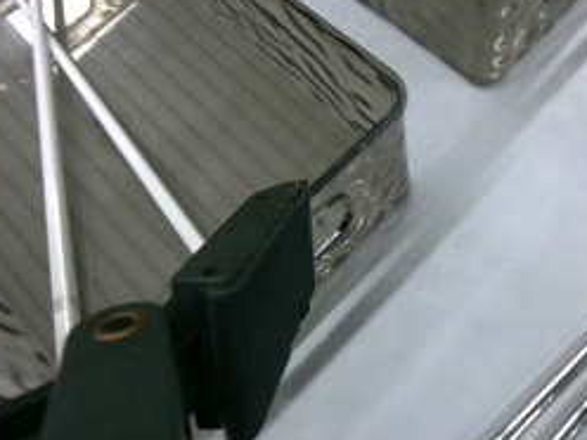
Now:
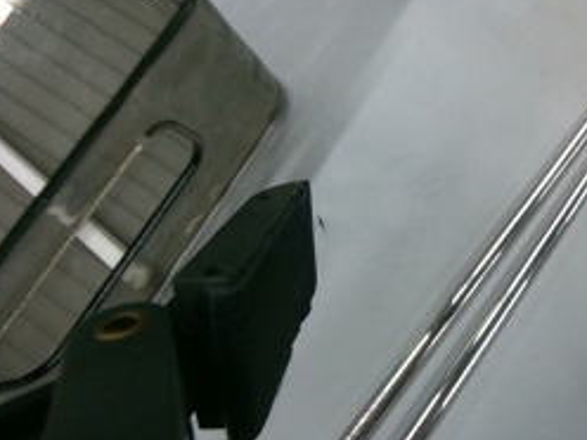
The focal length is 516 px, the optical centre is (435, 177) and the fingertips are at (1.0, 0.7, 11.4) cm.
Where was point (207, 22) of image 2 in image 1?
[399, 124]
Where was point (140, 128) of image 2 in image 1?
[326, 199]
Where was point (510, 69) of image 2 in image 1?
out of view
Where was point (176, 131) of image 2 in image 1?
[344, 203]
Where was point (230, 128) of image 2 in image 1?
[371, 208]
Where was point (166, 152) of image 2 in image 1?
[331, 220]
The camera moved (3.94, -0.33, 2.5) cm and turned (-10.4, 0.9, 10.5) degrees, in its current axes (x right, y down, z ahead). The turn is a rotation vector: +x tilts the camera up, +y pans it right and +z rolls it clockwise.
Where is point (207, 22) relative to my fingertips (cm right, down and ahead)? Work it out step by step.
In image 1: (399, 124)
Lens distortion: small
Corrected for the turn = (399, 124) rotated by (10.4, -0.9, -10.5) degrees = (371, 35)
Disparity in x = 371 − 207 = 164 px
Pixels from centre = 371 − 435 = -64 px
Depth = (focal length × move right − pixels from centre × move ahead) / disparity = (516 × 3.94 − (-64) × 2.5) / 164 = (2033.04 − (-160)) / 164 = 2193.04 / 164 = 13.4 cm
Right of the camera = (x − centre x) × depth / focal length = (207 − 435) × 13.4 / 516 = -5.9 cm
Down from the camera = (y − centre y) × depth / focal length = (22 − 177) × 13.4 / 516 = -4.0 cm
Offset = (right, down, depth) − fingertips = (-5.9, -4.0, 13.4) − (1.0, 0.7, 11.4) = (-6.9, -4.7, 2.0) cm
Between the fingers? no
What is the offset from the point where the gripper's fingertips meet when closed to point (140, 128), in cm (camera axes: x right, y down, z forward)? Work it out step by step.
In image 1: (326, 199)
Lens distortion: small
Corrected for the turn = (326, 199) rotated by (10.4, -0.9, -10.5) degrees = (314, 126)
Disparity in x = 314 − 140 = 174 px
Pixels from centre = 314 − 435 = -121 px
Depth = (focal length × move right − pixels from centre × move ahead) / disparity = (516 × 3.94 − (-121) × 2.5) / 174 = (2033.04 − (-302.5)) / 174 = 2335.54 / 174 = 13.4 cm
Right of the camera = (x − centre x) × depth / focal length = (140 − 435) × 13.4 / 516 = -7.7 cm
Down from the camera = (y − centre y) × depth / focal length = (128 − 177) × 13.4 / 516 = -1.3 cm
Offset = (right, down, depth) − fingertips = (-7.7, -1.3, 13.4) − (1.0, 0.7, 11.4) = (-8.7, -2.0, 2.0) cm
Between the fingers? no
